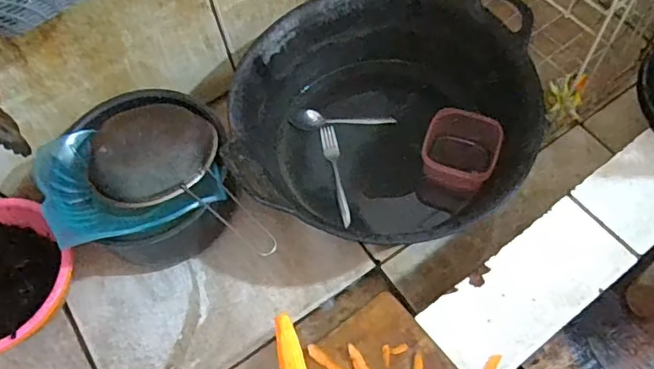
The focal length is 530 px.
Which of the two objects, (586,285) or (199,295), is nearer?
(586,285)

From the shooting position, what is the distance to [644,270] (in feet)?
2.633

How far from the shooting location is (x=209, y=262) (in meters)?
0.785

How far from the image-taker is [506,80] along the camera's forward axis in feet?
2.496

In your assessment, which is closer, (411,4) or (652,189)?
(652,189)

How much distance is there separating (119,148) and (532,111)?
1.808ft

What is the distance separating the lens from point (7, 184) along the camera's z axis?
2.539 feet

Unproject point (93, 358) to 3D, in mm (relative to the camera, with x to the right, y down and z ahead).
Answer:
(-318, 237, 729)

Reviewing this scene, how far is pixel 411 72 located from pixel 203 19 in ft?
1.063

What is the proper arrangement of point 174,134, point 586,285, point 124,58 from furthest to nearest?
point 124,58 → point 174,134 → point 586,285

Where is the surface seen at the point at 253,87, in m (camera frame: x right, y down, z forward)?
(-0.104, -0.137, 0.760)

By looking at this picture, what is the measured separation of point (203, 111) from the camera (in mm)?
732

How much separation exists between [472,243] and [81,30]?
1.963 ft

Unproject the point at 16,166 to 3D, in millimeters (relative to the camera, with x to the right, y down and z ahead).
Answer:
(-446, -26, 767)

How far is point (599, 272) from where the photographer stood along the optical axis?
0.594 meters

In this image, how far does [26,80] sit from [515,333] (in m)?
0.663

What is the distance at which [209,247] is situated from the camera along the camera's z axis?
2.615 ft

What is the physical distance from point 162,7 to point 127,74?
111 millimetres

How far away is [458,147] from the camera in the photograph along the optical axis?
78.5 cm

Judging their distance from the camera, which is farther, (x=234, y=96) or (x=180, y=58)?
(x=180, y=58)

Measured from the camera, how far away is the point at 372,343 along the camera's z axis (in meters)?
0.557

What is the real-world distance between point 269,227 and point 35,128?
351mm

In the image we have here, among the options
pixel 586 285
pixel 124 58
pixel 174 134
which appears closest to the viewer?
pixel 586 285
